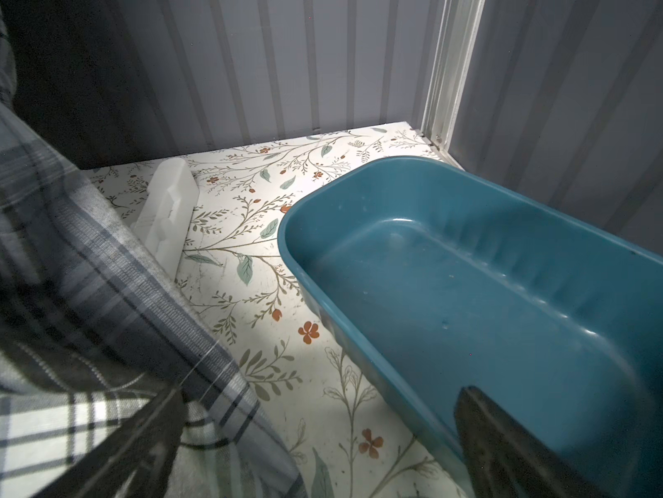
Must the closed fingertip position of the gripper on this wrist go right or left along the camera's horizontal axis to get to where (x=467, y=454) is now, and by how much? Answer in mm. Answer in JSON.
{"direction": "right", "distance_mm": 43}

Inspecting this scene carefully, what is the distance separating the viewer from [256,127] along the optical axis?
1.382 feet

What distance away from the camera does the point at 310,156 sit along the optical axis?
15.31 inches

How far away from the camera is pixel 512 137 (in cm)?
33.2

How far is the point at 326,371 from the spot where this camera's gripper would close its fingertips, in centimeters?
10.4

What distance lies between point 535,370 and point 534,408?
0.02 m

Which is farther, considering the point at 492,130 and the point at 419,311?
the point at 492,130

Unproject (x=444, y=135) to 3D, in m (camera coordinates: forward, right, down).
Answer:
(0.446, 0.178, -0.169)

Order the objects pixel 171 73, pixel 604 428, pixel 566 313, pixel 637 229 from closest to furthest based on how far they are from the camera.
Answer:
pixel 604 428
pixel 566 313
pixel 637 229
pixel 171 73

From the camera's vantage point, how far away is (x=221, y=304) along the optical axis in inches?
9.25

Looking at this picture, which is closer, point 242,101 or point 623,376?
point 623,376

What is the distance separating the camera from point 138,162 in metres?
0.39

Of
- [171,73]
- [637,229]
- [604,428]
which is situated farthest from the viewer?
[171,73]

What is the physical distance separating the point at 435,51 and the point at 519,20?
0.12 meters

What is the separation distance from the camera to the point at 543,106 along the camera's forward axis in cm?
28.7

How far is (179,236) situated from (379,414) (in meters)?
0.24

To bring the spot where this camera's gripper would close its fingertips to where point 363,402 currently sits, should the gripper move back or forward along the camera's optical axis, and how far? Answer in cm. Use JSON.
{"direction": "forward", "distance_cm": 8.5}

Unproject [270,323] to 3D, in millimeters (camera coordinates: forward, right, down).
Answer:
(223, -49, 55)

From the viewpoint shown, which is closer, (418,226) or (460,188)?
(460,188)

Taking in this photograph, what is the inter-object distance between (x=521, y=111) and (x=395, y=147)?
14.5 centimetres

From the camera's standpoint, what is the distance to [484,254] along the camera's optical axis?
241mm

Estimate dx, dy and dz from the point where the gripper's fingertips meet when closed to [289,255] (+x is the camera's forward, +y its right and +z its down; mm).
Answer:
(84, -26, -45)

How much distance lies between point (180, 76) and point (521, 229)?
1.384 feet

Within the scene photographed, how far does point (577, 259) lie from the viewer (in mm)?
190

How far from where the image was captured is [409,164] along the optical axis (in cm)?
25.3

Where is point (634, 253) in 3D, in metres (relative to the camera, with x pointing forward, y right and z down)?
(0.167, 0.175, 0.002)

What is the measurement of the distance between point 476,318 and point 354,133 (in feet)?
1.03
